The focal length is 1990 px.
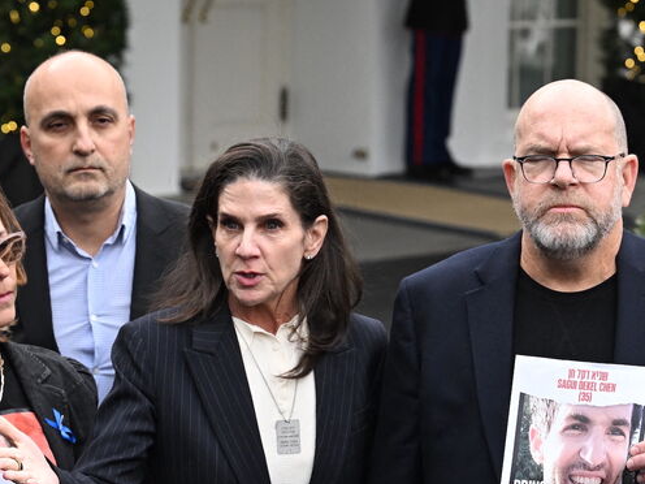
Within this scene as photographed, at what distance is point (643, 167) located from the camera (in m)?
16.7

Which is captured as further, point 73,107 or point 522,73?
point 522,73

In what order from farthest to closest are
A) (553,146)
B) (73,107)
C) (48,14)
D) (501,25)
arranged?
(501,25), (48,14), (73,107), (553,146)

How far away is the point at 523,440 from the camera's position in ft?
12.7

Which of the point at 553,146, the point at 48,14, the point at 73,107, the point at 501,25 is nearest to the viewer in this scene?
the point at 553,146

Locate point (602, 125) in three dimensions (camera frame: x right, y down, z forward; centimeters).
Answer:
(55, -23, 391)

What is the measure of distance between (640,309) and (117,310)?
1.64 metres

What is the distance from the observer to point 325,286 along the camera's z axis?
418 centimetres

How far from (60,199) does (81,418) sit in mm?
963

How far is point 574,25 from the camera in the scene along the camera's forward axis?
17.7 meters

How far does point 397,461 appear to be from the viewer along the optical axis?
4025 mm

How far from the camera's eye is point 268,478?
4.03 m

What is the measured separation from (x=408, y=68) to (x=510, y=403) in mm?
12138

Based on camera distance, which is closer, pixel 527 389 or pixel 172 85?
pixel 527 389

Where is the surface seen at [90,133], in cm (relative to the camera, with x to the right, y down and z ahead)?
(-59, -28, 511)

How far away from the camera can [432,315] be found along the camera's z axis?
4054 mm

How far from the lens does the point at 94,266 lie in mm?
5156

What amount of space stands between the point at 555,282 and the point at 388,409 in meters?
0.43

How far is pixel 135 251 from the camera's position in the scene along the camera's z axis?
517 cm

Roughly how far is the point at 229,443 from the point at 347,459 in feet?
0.81

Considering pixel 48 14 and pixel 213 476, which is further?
pixel 48 14

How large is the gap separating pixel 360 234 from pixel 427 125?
9.19 ft

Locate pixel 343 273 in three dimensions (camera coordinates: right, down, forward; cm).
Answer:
(5, 7, 421)
